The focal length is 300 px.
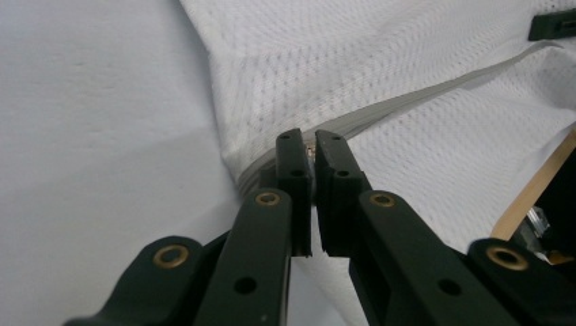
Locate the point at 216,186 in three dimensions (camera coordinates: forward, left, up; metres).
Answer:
(0.121, 0.029, -0.010)

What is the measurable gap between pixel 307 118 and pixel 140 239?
3.40 inches

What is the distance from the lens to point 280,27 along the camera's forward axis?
6.38 inches

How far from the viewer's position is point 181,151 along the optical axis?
0.386 ft

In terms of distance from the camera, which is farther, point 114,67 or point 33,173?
point 114,67

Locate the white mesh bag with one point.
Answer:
(408, 75)

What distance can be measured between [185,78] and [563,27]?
355 mm

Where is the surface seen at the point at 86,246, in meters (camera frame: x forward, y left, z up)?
(0.094, 0.065, -0.027)

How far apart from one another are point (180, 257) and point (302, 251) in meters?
0.04

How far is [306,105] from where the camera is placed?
0.469ft

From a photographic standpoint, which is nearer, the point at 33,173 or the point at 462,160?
the point at 33,173

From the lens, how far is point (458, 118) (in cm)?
20.3

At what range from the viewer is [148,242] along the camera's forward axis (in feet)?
0.34

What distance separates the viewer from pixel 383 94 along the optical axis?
178 millimetres

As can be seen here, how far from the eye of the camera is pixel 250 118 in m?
0.12

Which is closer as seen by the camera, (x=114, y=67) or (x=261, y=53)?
(x=114, y=67)

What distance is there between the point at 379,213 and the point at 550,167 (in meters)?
0.30

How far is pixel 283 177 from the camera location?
85 mm
